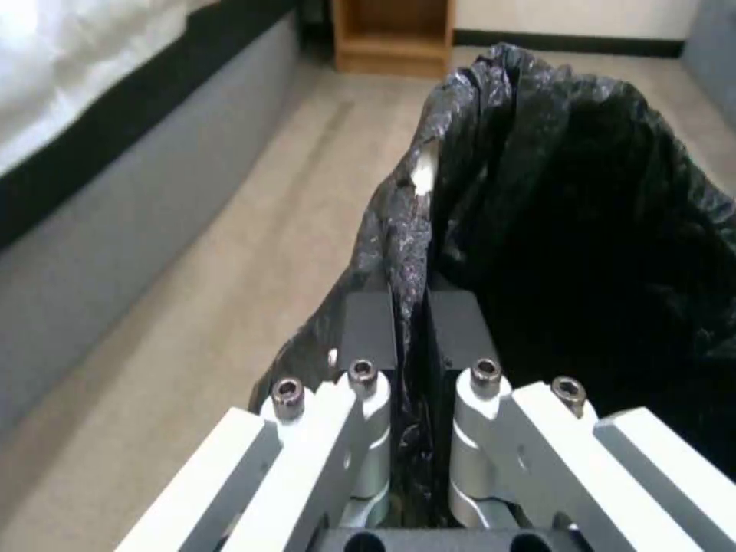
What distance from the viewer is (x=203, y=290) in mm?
686

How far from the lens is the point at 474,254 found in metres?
0.181

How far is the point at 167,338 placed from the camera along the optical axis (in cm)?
62.0

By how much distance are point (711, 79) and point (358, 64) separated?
44.15 inches

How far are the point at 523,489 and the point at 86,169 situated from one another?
0.655m

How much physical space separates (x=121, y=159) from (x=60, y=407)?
293 mm

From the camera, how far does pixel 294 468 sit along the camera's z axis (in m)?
0.068

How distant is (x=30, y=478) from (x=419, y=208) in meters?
0.613

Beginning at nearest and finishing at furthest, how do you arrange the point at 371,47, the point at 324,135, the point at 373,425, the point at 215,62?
the point at 373,425, the point at 215,62, the point at 324,135, the point at 371,47

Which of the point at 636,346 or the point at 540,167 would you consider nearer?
the point at 540,167

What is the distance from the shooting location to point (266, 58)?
101.2cm

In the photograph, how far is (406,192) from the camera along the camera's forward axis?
129 millimetres

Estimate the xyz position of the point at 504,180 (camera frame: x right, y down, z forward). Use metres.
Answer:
(0.060, -0.033, 0.169)

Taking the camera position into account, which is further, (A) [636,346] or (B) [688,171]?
(A) [636,346]

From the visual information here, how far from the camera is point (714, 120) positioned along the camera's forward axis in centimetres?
108.8

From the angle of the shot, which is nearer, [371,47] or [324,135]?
[324,135]

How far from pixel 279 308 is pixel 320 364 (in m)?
0.541

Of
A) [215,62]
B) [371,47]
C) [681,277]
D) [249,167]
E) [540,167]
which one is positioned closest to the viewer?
[540,167]

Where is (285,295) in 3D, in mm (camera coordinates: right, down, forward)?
(-153, 23, 678)

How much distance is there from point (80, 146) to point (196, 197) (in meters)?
0.256

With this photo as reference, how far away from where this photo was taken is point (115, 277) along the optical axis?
0.616 m

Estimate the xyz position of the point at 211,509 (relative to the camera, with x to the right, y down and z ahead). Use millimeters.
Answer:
(-27, 30, 64)

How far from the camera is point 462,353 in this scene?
9.5 centimetres
